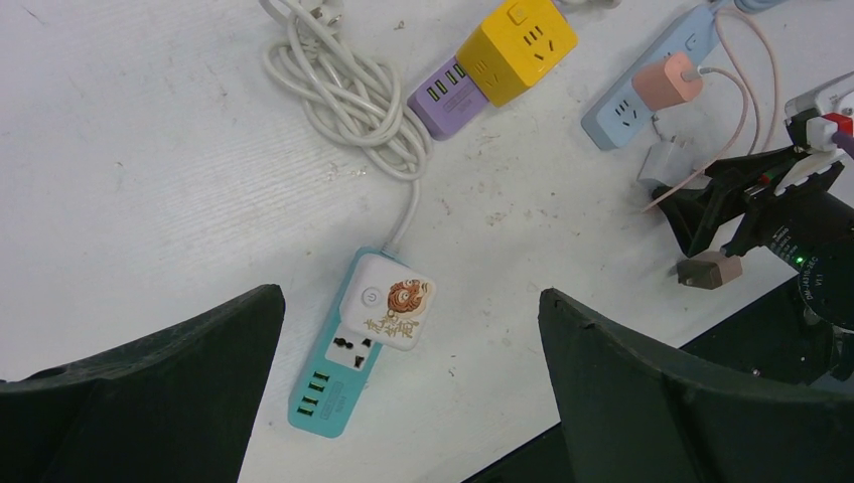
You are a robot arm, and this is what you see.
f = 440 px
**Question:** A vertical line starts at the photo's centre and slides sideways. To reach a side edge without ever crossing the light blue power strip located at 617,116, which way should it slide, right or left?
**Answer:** left

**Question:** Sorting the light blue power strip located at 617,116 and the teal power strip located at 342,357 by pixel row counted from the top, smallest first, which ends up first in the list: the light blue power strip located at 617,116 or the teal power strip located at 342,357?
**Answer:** the light blue power strip

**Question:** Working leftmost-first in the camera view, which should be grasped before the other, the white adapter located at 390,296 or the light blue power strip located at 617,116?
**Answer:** the white adapter

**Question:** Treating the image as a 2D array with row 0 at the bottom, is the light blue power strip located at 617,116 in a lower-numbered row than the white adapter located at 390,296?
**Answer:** no

